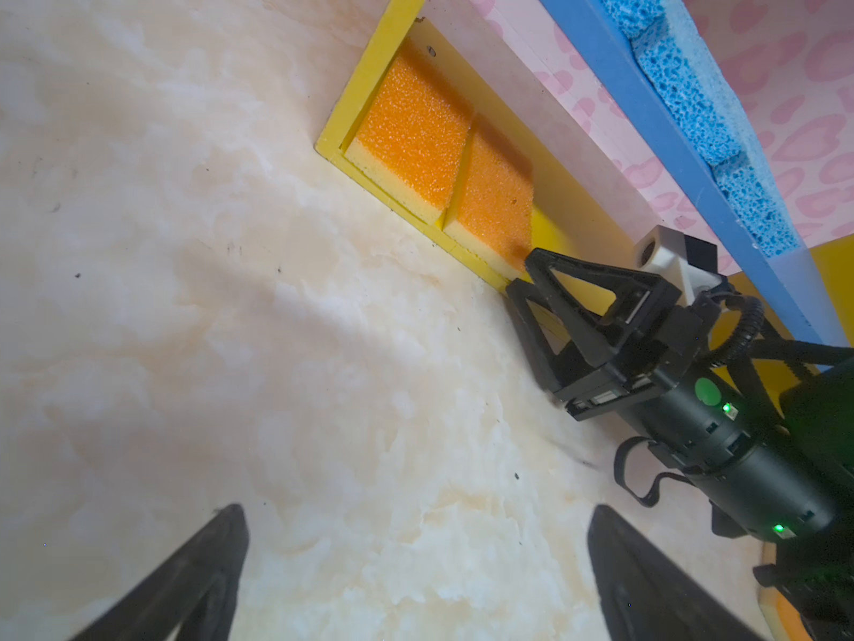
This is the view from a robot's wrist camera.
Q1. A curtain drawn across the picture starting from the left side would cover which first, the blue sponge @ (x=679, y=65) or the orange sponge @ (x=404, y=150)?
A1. the orange sponge

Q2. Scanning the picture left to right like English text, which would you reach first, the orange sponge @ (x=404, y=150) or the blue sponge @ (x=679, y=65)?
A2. the orange sponge

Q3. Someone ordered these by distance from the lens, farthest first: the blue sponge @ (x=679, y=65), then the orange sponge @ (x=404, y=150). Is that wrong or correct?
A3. wrong

